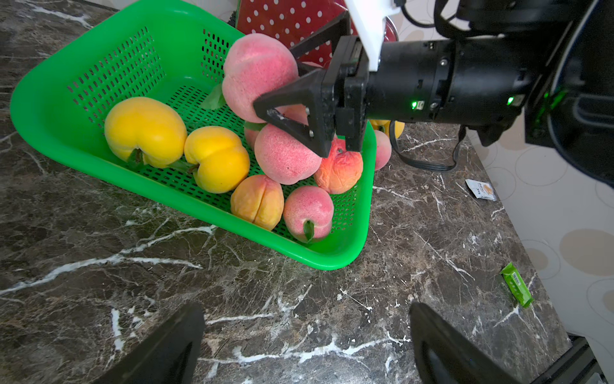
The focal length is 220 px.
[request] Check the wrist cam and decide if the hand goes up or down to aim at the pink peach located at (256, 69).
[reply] up
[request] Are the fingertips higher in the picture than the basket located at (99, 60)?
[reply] no
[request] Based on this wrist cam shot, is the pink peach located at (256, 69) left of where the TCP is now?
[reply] yes
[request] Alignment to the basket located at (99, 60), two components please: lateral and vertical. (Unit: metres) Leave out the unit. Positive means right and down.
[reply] [-0.226, -0.102]
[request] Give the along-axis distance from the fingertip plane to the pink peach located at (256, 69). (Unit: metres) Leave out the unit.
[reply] 0.153
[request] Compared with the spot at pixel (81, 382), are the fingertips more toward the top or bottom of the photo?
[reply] top
